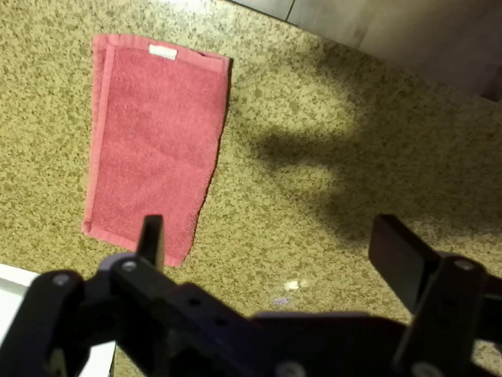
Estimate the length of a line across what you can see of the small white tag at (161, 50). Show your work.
Actual span ≈ 3.1 cm
Endpoints: (148, 46), (176, 55)
Apparent span = sqrt((176 - 148)^2 + (55 - 46)^2) = 29 px
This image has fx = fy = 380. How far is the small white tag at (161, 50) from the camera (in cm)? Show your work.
Distance from the camera = focal length * actual span / apparent span = 380 * 3.1 / 29 = 40.6 cm
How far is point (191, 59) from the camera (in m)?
0.396
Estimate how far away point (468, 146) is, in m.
0.395
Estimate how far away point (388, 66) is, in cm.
37.4
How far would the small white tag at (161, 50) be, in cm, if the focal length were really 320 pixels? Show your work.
Distance from the camera = focal length * actual span / apparent span = 320 * 3.1 / 29 = 34.2 cm
